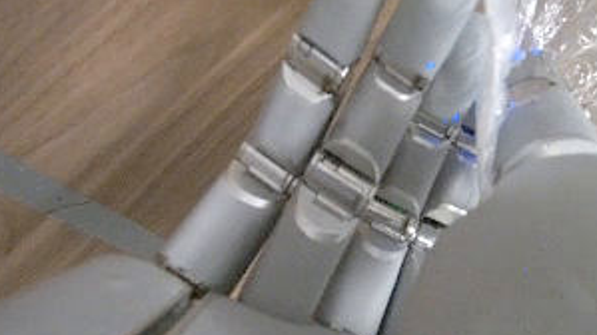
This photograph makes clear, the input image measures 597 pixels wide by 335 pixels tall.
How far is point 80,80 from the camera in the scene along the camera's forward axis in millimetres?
218

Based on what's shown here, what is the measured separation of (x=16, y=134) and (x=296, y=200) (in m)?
0.178

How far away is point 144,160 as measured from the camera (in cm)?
25.1

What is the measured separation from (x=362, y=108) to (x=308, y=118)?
1.2cm

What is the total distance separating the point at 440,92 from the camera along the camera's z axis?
10.3 cm

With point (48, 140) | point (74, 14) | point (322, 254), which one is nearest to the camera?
point (322, 254)

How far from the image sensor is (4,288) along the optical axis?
27.2 centimetres

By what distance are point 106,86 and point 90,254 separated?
10.3 centimetres

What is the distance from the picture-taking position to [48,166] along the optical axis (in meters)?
0.237

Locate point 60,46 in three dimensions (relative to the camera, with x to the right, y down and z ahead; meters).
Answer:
(-0.096, -0.044, 0.208)

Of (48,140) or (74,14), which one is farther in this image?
(48,140)

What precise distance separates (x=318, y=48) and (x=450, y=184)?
4.5cm

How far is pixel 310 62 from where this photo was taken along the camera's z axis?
0.322 feet

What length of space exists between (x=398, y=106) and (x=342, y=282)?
1.57 inches

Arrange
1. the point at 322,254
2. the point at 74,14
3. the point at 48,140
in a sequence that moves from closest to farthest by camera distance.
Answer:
the point at 322,254
the point at 74,14
the point at 48,140

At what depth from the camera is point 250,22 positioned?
22.6 centimetres

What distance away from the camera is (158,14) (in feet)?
0.696

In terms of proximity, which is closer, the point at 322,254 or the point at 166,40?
the point at 322,254

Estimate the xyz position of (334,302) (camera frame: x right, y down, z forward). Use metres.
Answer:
(0.009, 0.030, 0.102)

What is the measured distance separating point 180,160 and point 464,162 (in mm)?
182

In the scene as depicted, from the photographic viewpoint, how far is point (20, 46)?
0.204 meters

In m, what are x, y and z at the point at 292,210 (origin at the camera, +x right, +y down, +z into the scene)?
(-0.001, 0.009, 0.097)

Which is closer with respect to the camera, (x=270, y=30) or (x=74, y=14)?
(x=74, y=14)
